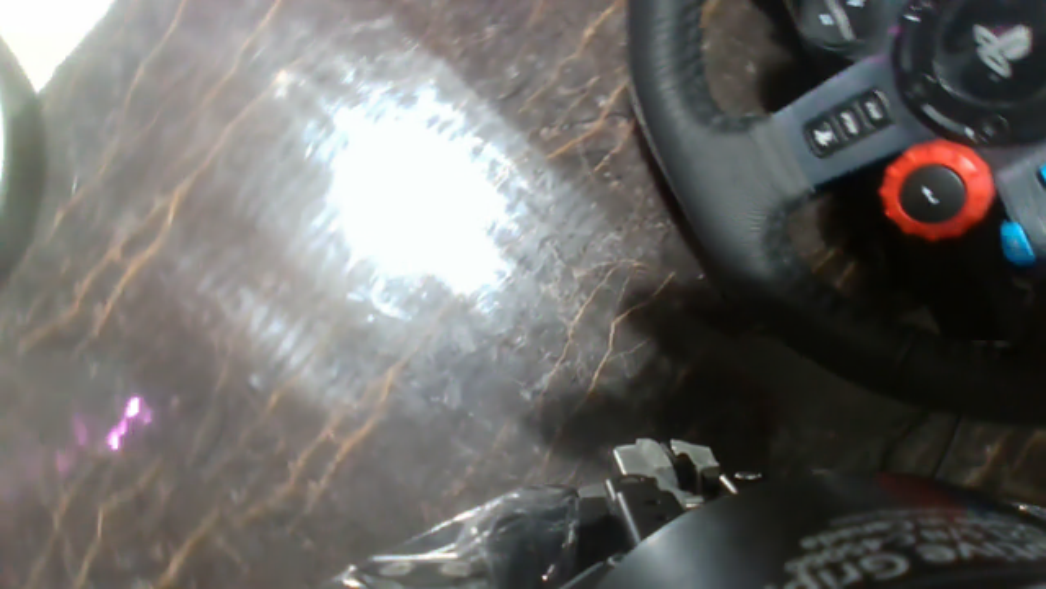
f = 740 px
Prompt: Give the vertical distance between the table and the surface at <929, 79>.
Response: It's 14.8 cm up.

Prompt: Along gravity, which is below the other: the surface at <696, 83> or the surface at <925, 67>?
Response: It's the surface at <696, 83>.

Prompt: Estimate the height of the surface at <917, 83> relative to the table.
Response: It's 14.4 cm up.

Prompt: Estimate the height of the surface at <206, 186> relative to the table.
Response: It's 0.0 cm up.

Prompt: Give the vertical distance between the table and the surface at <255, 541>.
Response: It's 0.0 cm up.

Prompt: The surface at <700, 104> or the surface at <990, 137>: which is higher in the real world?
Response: The surface at <990, 137> is higher.

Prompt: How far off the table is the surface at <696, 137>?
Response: It's 9.7 cm up.

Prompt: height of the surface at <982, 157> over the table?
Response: It's 15.0 cm up.

